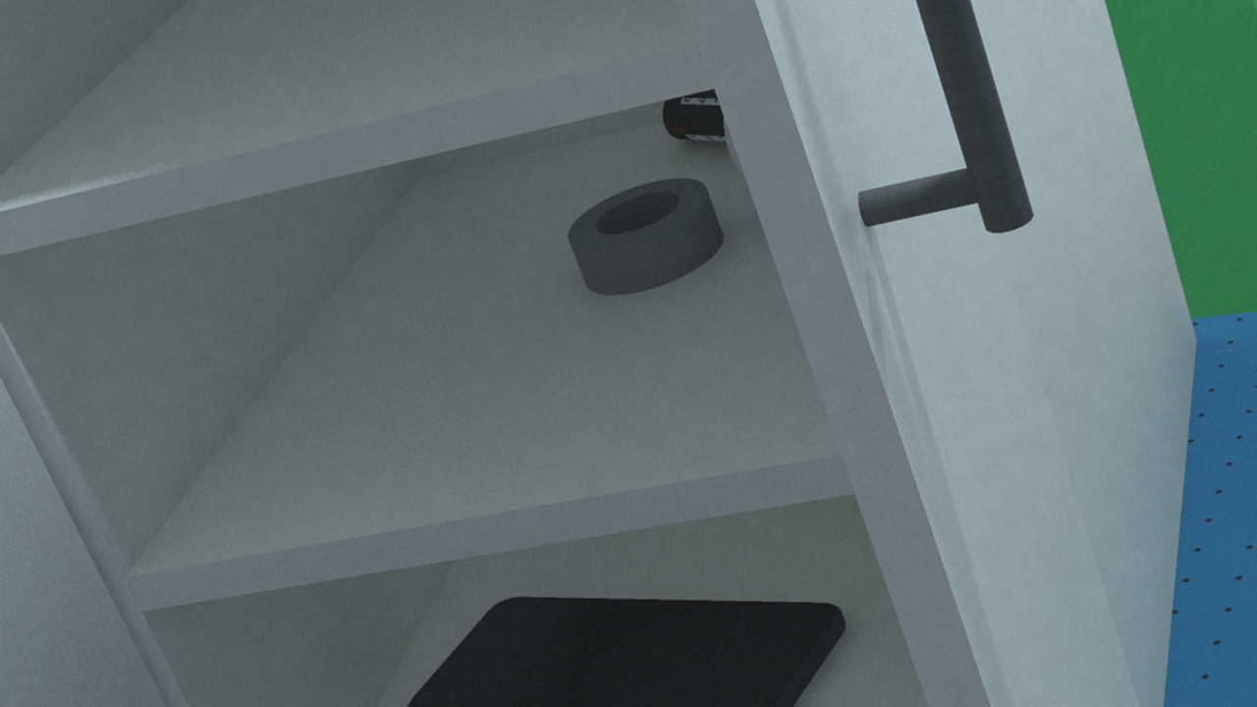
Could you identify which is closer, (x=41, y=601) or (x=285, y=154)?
(x=285, y=154)

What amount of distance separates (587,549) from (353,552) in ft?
0.772

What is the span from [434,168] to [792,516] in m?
0.228

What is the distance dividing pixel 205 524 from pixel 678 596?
0.206 metres

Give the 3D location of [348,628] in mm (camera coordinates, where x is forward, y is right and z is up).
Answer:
(934, -108, -106)

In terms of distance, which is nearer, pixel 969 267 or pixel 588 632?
pixel 969 267

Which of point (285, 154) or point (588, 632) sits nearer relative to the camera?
point (285, 154)

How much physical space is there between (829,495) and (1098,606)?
3.32 inches

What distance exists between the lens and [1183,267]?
2.413 m

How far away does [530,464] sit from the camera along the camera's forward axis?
776mm

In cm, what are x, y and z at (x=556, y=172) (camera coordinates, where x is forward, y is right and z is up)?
(101.0, -3.0, 7.5)

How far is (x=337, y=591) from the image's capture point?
3.057ft

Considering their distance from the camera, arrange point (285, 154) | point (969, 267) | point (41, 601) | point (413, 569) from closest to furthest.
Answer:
point (969, 267)
point (285, 154)
point (41, 601)
point (413, 569)

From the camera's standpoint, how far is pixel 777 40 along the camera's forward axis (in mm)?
494

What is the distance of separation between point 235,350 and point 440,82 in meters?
0.222

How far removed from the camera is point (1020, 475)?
24.94 inches

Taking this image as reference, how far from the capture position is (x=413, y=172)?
1.060 metres

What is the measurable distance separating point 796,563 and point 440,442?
18.2 centimetres

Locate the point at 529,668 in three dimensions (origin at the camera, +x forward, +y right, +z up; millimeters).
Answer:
(914, -37, -118)

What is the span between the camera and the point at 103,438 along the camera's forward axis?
0.806 meters

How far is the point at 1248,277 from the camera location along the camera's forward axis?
94.11 inches

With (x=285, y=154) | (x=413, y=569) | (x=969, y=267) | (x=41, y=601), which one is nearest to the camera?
(x=969, y=267)

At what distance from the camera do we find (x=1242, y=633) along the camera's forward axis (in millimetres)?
822
